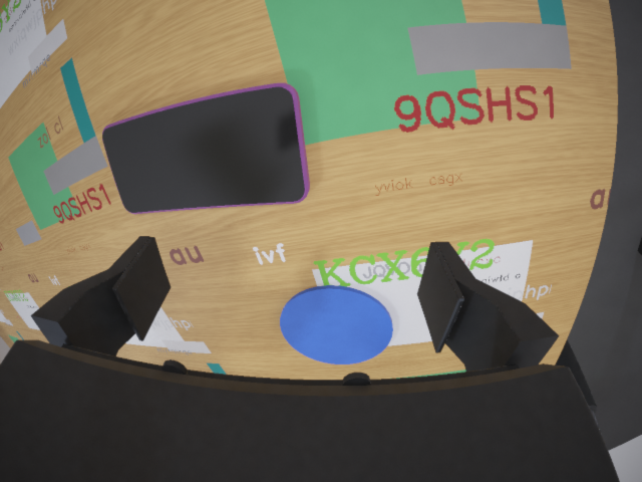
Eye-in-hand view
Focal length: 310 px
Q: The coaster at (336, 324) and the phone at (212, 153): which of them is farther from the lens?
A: The coaster.
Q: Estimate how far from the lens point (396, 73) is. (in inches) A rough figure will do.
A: 6 inches.
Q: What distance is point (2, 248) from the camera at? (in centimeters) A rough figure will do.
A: 29 centimeters.
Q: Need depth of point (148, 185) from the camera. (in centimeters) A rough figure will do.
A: 19 centimeters.
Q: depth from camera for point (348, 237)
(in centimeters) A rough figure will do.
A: 20 centimeters.
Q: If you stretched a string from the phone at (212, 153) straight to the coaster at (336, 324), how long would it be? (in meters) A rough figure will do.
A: 0.16 meters.
